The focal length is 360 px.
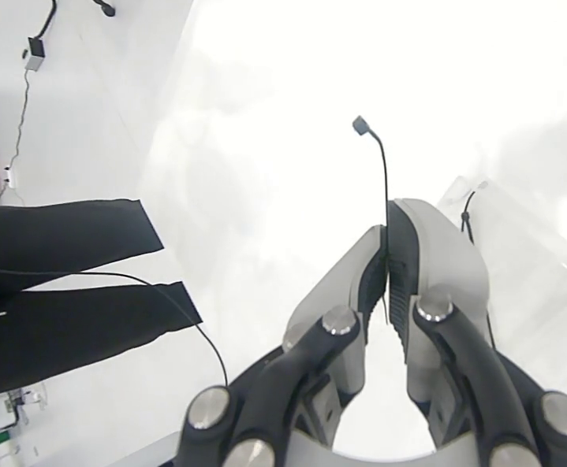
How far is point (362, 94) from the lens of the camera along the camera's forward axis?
0.251 m

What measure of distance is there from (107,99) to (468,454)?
2586 millimetres

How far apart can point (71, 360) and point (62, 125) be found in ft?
7.917

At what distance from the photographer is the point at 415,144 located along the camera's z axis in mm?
223

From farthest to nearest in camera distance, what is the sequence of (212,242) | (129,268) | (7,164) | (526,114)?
(7,164), (129,268), (212,242), (526,114)

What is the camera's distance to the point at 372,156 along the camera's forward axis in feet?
0.824

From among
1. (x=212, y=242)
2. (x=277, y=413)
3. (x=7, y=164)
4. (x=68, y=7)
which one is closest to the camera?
(x=277, y=413)

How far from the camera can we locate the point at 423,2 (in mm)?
206

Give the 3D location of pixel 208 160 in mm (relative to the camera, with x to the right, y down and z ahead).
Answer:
(-72, -79, 408)

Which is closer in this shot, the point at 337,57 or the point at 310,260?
the point at 337,57

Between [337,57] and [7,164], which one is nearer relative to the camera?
[337,57]

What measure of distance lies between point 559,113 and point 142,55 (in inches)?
84.60

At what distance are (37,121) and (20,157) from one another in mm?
486

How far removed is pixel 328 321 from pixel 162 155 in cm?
43.7

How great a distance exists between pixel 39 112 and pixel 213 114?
317.4 centimetres

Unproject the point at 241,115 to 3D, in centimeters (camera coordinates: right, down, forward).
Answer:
(-3.5, -11.4, 35.7)

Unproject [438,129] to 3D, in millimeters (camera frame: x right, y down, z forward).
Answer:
(100, -68, 209)

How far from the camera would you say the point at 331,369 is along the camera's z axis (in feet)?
0.253

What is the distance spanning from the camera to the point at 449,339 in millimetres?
72

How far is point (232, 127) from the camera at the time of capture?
14.58 inches

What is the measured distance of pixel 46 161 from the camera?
3.096 metres

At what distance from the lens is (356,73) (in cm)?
25.2

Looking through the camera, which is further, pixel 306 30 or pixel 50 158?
pixel 50 158
